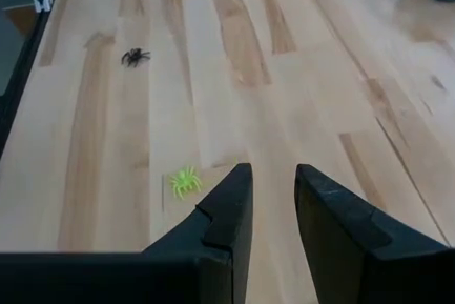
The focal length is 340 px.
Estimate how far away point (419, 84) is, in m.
0.36
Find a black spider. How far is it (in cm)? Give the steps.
Pixel: (136, 55)
Edge pixels: (122, 63), (146, 50)
Span in the image = √((146 - 122)² + (63 - 50)²) = 27 px
Real span ≈ 3.2 cm
Depth = focal length × real span / span in the image = 340 × 3.2 / 27 = 40.3 cm
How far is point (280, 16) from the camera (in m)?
0.45
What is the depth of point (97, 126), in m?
0.34
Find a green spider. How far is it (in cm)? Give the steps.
Pixel: (186, 183)
Edge pixels: (173, 189), (197, 176)
Span in the image = √((197 - 173)² + (189 - 176)²) = 27 px
Real span ≈ 2.3 cm
Depth = focal length × real span / span in the image = 340 × 2.3 / 27 = 29.0 cm
